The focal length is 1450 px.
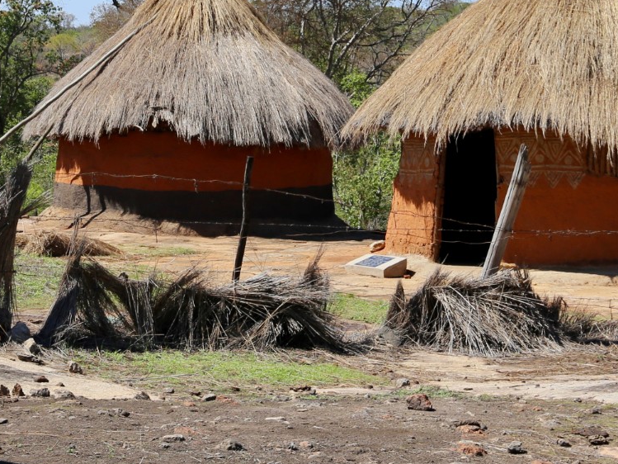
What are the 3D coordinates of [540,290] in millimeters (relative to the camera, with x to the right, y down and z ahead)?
(2516, 633, 16304)

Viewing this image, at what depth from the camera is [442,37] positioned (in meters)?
19.8

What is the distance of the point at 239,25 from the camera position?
2381cm

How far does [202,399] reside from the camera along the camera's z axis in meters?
9.31

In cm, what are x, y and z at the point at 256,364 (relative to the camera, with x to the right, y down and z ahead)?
(-40, 99, 1088)

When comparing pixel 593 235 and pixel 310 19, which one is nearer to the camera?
pixel 593 235

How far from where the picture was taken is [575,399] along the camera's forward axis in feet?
32.6

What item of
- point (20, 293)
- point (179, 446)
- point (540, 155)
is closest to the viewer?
point (179, 446)

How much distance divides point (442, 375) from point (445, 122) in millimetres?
7289

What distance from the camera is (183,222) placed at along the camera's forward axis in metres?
22.5

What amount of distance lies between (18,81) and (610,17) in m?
17.5

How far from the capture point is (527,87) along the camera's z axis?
17716mm

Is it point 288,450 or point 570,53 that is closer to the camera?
point 288,450

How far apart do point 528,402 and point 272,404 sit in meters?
1.73

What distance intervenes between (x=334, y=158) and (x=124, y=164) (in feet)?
16.6

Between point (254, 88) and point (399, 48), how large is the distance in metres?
12.0

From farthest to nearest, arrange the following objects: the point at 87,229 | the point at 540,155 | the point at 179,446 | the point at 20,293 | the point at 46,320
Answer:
the point at 87,229 → the point at 540,155 → the point at 20,293 → the point at 46,320 → the point at 179,446

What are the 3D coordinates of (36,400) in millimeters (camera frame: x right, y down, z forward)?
(-1702, 1059, 8957)

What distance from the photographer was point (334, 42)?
32275 millimetres

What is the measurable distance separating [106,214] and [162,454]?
1585 cm

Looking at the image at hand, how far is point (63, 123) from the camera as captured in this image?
23.0 m

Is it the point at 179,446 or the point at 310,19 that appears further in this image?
the point at 310,19

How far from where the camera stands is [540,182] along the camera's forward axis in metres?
18.0
